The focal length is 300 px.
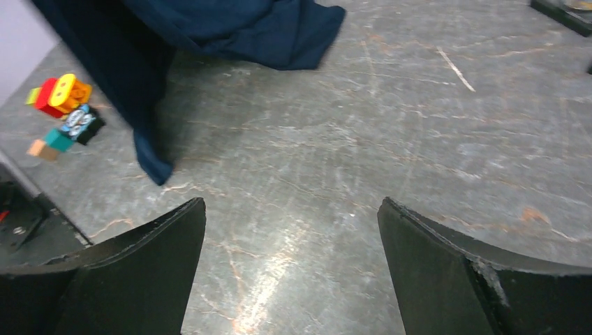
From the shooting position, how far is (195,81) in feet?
1.457

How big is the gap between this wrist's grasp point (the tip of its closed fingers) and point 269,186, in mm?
193

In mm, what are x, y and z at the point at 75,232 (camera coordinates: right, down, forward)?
(-298, 86, 406)

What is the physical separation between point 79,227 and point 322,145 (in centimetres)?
34.6

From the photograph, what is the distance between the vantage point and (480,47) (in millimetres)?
326

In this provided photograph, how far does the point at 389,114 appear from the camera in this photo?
329mm

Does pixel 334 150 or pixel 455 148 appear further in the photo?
pixel 334 150

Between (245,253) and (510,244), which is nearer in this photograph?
(510,244)

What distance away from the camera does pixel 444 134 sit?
0.994 feet

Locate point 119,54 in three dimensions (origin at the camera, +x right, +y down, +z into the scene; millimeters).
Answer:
(-193, -127, 331)

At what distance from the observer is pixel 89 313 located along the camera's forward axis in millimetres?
64

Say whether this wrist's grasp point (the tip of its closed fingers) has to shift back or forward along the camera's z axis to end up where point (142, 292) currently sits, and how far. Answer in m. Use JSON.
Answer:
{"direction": "back", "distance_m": 0.063}

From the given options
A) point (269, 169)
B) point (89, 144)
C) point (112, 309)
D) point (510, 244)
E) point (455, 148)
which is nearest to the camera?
point (112, 309)

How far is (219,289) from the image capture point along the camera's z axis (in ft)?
1.027

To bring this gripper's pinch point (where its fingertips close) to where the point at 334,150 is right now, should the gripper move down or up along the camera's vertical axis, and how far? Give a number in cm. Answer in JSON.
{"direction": "up", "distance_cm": 3.7}

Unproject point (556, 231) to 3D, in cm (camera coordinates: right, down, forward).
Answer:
(21.5, 5.1, 24.5)

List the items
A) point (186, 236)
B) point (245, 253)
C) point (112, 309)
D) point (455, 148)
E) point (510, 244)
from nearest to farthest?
point (112, 309), point (186, 236), point (510, 244), point (455, 148), point (245, 253)

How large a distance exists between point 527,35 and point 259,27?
0.312 meters

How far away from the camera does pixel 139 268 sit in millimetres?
85

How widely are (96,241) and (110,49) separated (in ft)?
0.787

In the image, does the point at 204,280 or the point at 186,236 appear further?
the point at 204,280

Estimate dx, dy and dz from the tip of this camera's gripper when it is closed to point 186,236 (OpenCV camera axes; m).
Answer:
(-0.042, 0.011, -0.029)

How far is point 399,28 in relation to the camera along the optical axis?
0.367 metres

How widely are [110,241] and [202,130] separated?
0.330 m

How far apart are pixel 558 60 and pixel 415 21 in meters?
0.151

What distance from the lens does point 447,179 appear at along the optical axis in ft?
0.938

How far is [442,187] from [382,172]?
5.7cm
